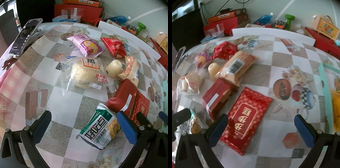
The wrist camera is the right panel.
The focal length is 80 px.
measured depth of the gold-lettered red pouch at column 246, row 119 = 11.9 centimeters
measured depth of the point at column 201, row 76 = 19.3 centimeters
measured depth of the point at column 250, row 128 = 11.0 centimeters
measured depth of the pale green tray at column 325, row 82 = 13.7 centimeters
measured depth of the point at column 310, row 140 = 4.8 centimeters
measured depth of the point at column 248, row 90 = 15.7 centimeters
